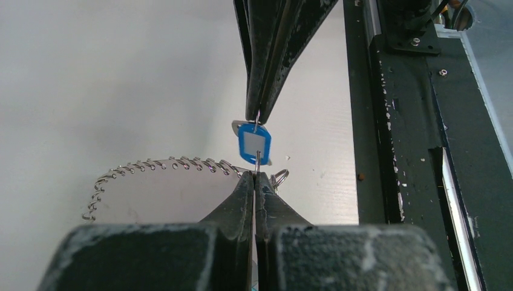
**Can you tell how far the tiny blue-headed key is from the camera?
a: 0.250 m b: 0.163 m c: 0.106 m**
b

**Tell me how wide the tiny blue-headed key is.
a: 0.009 m b: 0.020 m**
b

